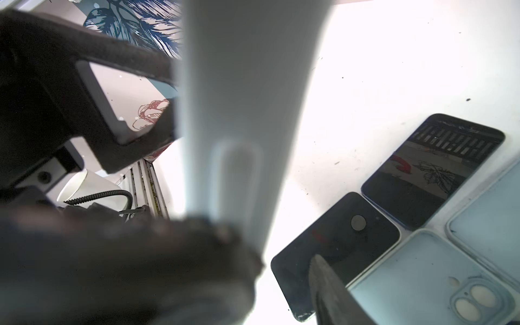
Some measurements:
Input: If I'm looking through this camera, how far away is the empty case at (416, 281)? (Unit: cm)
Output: 17.6cm.
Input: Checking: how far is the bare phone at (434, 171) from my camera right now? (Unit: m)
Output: 0.213m.
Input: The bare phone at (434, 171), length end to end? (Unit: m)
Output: 0.148m.
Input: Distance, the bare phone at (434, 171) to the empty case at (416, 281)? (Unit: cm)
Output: 11.6cm.
